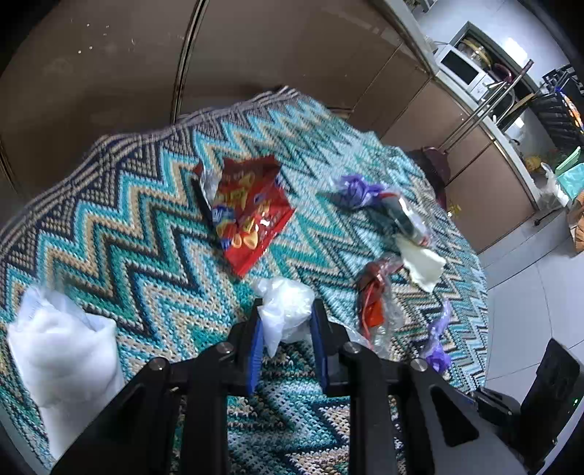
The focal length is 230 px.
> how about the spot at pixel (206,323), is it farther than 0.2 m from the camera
No
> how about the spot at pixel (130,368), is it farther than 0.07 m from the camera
Yes
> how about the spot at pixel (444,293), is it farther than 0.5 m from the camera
No
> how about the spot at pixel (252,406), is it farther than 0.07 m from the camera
Yes
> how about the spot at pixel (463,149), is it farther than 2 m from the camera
No
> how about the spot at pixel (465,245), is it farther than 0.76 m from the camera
No
